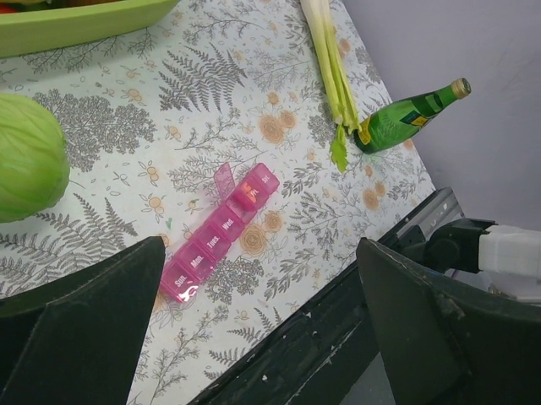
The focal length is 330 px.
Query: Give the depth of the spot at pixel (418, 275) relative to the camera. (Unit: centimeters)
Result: From where the picture was taken, the spot at pixel (418, 275) is about 9.7 cm away.
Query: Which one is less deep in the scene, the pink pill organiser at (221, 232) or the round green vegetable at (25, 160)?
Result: For the pink pill organiser at (221, 232) versus the round green vegetable at (25, 160), closer to the camera is the round green vegetable.
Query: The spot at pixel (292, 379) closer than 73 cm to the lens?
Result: Yep
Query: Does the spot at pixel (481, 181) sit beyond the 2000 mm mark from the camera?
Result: Nope
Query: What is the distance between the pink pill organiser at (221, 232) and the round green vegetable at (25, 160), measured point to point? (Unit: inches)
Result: The actual distance between the pink pill organiser at (221, 232) and the round green vegetable at (25, 160) is close to 7.7 in.
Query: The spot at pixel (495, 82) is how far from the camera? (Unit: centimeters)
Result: The spot at pixel (495, 82) has a depth from the camera of 61.7 cm.
